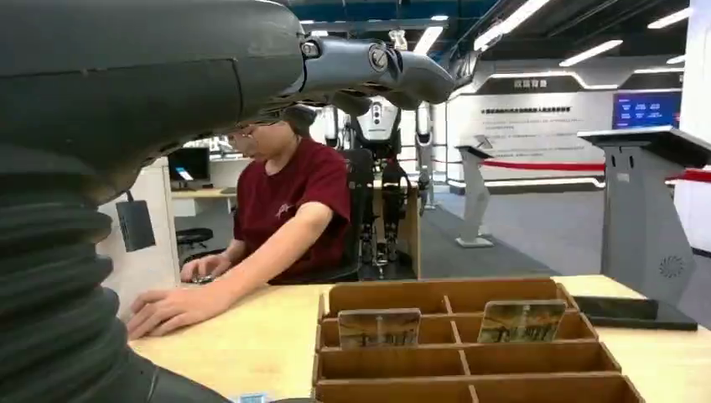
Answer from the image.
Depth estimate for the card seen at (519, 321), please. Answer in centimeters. 23.2 cm
